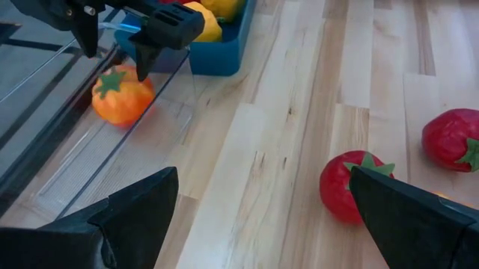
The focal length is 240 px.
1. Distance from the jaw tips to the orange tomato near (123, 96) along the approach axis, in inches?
About 7.6 inches along the axis.
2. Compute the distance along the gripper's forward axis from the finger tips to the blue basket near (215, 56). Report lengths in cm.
Around 26.2 centimetres to go.
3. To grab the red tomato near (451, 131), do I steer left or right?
Going by the photo, right.
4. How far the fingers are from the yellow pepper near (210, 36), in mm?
That's about 307 millimetres.
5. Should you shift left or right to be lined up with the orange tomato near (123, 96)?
Left, I think.
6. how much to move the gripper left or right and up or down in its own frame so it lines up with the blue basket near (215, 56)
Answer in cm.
You'd move 4.9 centimetres to the left and 4.6 centimetres up.
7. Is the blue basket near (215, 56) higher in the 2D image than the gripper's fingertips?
Yes.
